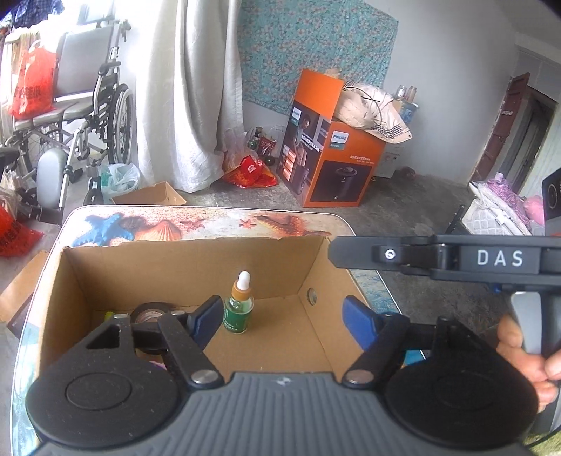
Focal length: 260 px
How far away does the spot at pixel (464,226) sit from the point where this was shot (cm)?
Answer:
129.6 centimetres
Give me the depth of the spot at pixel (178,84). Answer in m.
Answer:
0.921 metres
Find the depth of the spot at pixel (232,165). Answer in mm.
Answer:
1433 millimetres
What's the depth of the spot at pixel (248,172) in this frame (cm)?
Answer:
146.4 centimetres
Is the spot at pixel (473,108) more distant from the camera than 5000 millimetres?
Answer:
no
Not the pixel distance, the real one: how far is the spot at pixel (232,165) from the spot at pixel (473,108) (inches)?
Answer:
113.9 inches
